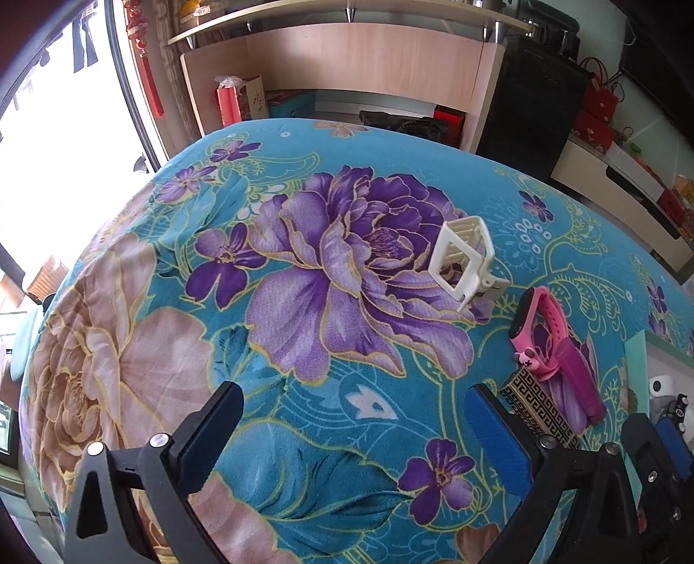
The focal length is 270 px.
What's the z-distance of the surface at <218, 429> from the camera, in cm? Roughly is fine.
8 cm

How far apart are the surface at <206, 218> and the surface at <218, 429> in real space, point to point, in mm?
191 mm

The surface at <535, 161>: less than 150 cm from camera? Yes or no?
Yes

